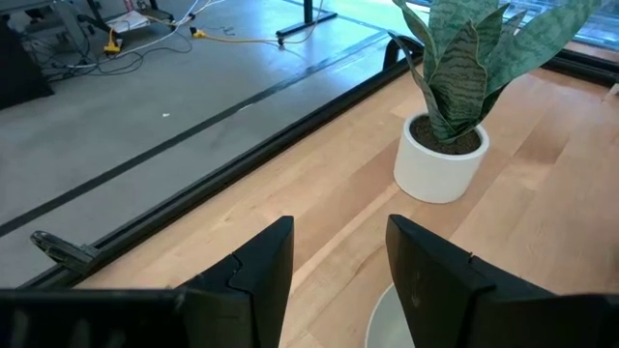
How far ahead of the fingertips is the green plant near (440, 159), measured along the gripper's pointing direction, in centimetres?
~22.0 centimetres
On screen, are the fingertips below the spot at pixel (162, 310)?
No
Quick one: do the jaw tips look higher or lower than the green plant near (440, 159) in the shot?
Lower
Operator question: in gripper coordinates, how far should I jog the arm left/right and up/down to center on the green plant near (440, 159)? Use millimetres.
Right: 124 millimetres and down: 39 millimetres
